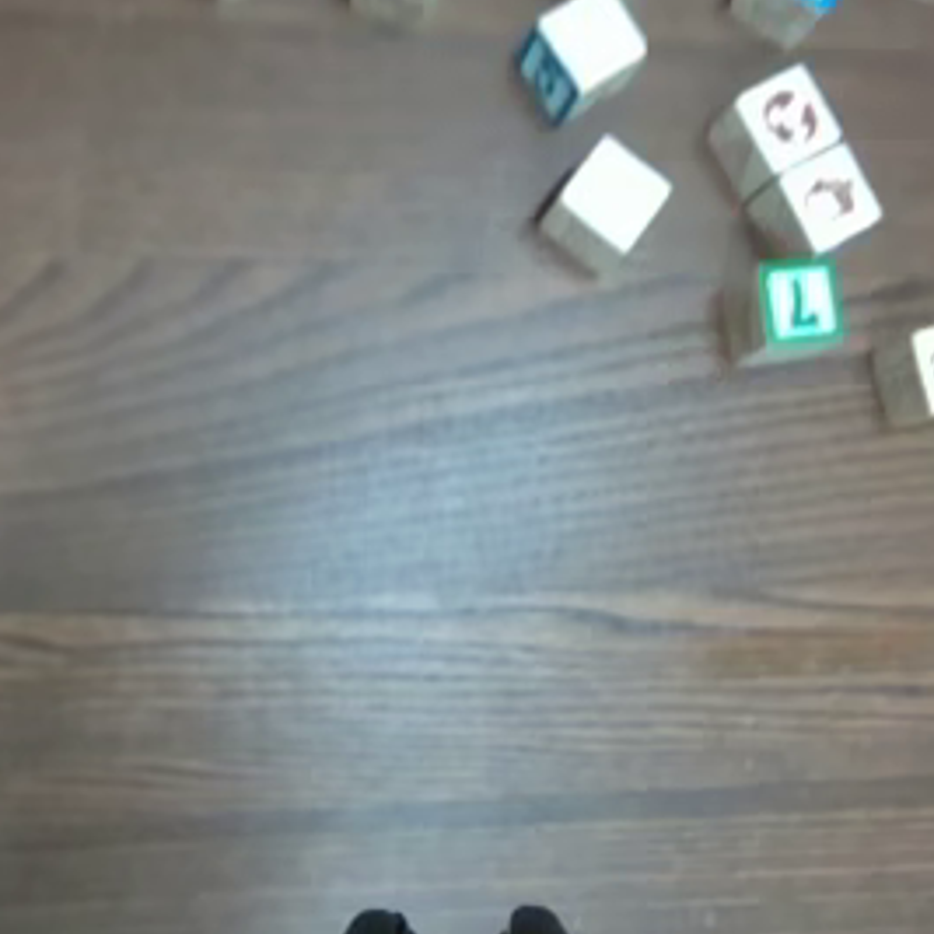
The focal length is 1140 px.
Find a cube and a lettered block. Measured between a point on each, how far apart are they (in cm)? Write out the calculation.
Cube: at (582, 54), depth ≈ 39.4 cm
Lettered block: at (932, 376), depth ≈ 40.9 cm
Gap in the image plane ≈ 16.9 cm
Depth gap = 40.9 - 39.4 = 1.5 cm
Distance = √(gap in the image plane² + depth gap²) = √(16.9² + 1.5²) = 17.0 cm
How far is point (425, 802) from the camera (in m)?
0.401
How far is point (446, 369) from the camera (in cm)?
41.1
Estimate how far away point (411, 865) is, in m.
0.399
